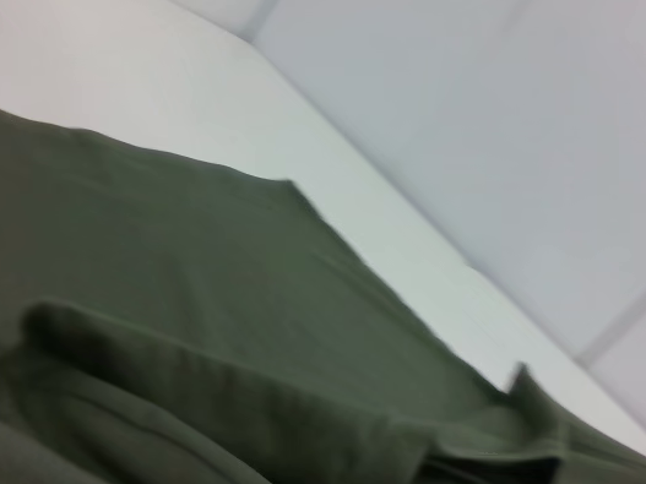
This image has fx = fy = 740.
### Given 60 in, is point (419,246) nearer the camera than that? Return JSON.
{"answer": true}

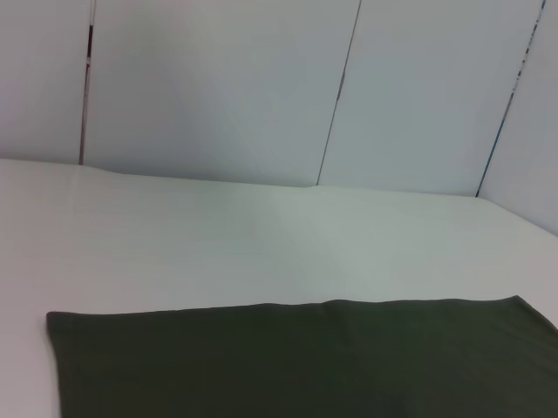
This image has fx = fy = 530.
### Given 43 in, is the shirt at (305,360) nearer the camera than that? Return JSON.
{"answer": true}

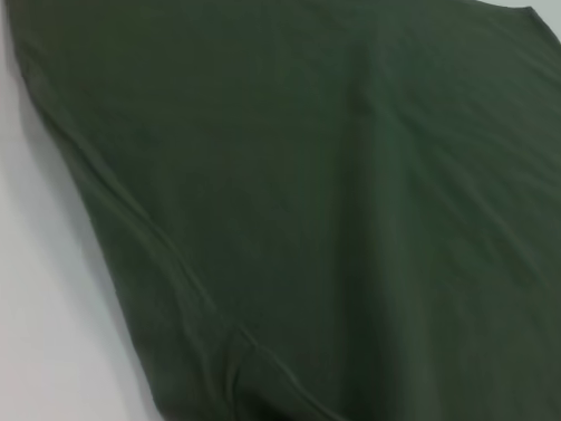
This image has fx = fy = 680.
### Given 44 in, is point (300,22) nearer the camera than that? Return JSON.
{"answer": true}

